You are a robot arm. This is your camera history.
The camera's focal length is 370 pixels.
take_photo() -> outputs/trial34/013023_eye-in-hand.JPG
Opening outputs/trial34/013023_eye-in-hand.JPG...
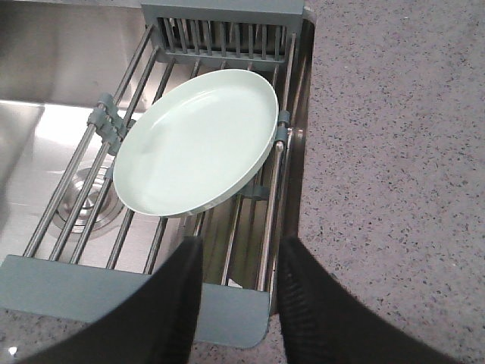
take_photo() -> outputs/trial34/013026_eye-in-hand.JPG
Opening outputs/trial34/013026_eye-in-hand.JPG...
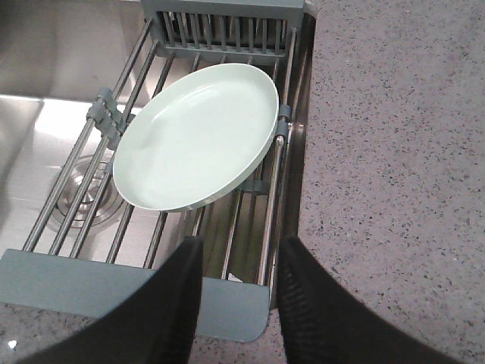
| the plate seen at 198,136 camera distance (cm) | 38.2 |
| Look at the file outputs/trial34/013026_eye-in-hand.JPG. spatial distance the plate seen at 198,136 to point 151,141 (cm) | 5.7 |
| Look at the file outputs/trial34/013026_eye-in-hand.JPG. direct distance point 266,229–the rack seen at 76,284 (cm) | 13.4 |
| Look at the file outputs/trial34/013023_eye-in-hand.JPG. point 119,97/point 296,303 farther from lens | point 119,97 |
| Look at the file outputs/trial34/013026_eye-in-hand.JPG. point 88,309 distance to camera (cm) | 23.9 |
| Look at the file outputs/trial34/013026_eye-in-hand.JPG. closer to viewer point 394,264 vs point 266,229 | point 394,264 |
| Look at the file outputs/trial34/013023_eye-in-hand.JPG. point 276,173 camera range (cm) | 30.7 |
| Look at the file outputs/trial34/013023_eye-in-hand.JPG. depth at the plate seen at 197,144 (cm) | 38.3 |
